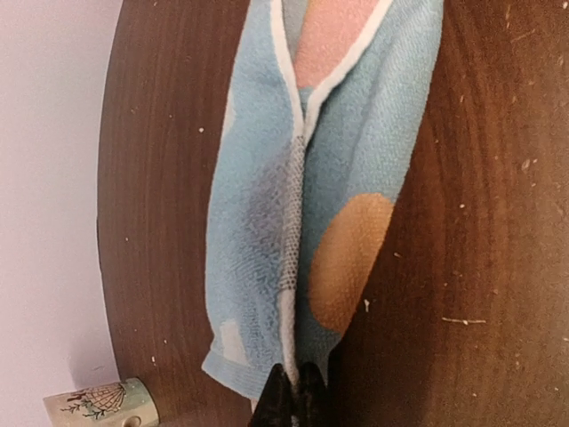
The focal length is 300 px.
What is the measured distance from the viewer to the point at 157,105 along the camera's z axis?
0.801 feet

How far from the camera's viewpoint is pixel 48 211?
1.058 ft

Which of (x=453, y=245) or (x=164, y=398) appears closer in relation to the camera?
(x=453, y=245)

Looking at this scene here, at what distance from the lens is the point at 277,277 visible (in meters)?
0.132

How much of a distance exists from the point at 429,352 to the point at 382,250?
0.049 meters

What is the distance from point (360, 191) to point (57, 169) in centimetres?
42.0

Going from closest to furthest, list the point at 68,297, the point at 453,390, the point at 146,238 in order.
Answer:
the point at 453,390
the point at 146,238
the point at 68,297

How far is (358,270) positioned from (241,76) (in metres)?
0.117

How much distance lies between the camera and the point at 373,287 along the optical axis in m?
0.126

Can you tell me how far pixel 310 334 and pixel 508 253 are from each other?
0.090 m

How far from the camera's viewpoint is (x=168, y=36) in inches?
9.28

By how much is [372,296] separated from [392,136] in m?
0.068

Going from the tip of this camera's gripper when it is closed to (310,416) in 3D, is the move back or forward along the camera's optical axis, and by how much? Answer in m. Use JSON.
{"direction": "back", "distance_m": 0.030}

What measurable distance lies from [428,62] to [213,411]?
0.284 metres

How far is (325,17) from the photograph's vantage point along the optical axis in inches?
4.72

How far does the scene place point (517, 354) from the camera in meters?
0.086

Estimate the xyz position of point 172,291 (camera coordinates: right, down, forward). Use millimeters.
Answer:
(-103, 59, 238)

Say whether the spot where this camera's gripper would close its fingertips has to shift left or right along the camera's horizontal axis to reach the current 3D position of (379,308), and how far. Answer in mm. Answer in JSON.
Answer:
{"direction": "right", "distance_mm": 37}

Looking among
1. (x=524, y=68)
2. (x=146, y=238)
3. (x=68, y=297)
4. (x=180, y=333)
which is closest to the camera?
(x=524, y=68)

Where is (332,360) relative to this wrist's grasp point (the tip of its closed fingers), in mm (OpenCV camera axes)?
(19, 17, 48)

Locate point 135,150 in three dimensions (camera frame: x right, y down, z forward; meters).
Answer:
(-0.163, -0.075, 0.276)

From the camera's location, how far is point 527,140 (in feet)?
0.271

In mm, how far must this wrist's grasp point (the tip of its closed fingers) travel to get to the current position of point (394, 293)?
55

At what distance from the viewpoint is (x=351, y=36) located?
4.49 inches

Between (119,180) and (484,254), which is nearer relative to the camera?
(484,254)

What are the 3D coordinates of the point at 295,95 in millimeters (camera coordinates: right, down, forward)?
(1, -57, 127)
